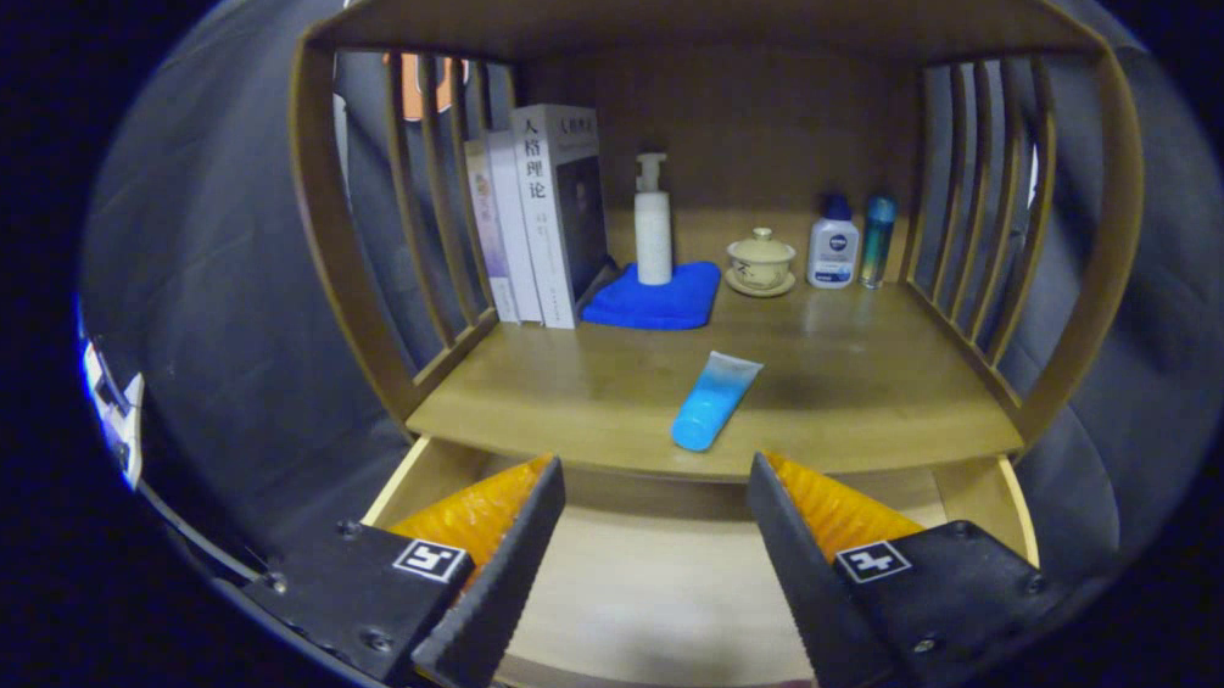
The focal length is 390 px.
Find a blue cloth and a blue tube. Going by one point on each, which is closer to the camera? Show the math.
Blue cloth: pixel (635, 306), depth ≈ 42.8 cm
Blue tube: pixel (727, 376), depth ≈ 31.0 cm
Compare the depths: 31.0 < 42.8
Closer to the camera: blue tube
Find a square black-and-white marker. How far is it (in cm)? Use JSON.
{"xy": [873, 561], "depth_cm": 6.1}
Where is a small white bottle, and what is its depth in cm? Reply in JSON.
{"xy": [834, 236], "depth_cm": 44.9}
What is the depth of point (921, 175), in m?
0.40
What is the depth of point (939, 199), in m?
0.37
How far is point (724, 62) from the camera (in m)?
0.38
